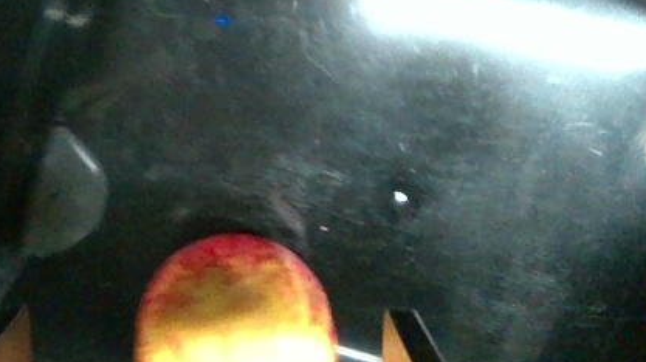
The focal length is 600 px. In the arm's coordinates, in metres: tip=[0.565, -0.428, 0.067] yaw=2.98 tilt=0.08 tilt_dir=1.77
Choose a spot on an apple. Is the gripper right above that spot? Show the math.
Apple: pixel (234, 348)
Going straight down, the gripper lands at: (209, 314)
Gap right in the picture ~ 0.007 m
Gap up in the picture ~ -0.008 m
Picture right, in the arm's axes = (cos(yaw), sin(yaw)) = (cos(2.98), sin(2.98)) = (-0.987, 0.161)
Picture up, in the arm's axes = (-sin(yaw), cos(yaw)) = (-0.161, -0.987)
Move = gap right * picture right + gap up * picture up = 0.007 * (-0.987, 0.161) + (-0.008) * (-0.161, -0.987) = (-0.006, 0.009) m
Target = tip + move = (0.565, -0.428) + (-0.006, 0.009) = (0.559, -0.419) m
Distance to move = sqrt((-0.006)**2 + 0.009**2) = 0.011 m
Lined up (within 0.02 m)? 0.011 < 0.02, so yes
